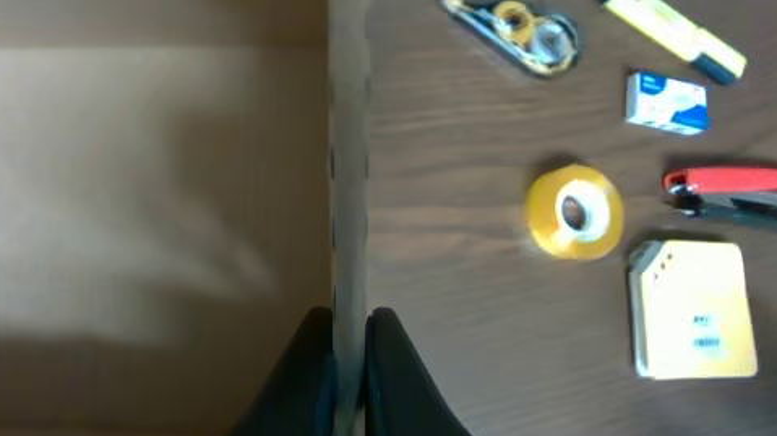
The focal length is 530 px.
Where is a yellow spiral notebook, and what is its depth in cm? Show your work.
Pixel: (688, 287)
Edge pixels: (687, 242), (697, 378)
Size in pixels = sqrt((697 - 687)**2 + (378 - 242)**2) = 136 px
True size ~ 8.0 cm
Distance from the camera = focal length * true size / size in pixels = 530 * 8.0 / 136 = 31.2 cm
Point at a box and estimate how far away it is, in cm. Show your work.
Pixel: (665, 101)
Edge pixels: (626, 94), (705, 112)
Size in pixels = sqrt((705 - 626)**2 + (112 - 94)**2) = 81 px
True size ~ 5.6 cm
Distance from the camera = focal length * true size / size in pixels = 530 * 5.6 / 81 = 36.6 cm
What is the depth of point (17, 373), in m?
0.167
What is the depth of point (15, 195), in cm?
17.0
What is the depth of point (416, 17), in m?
0.338
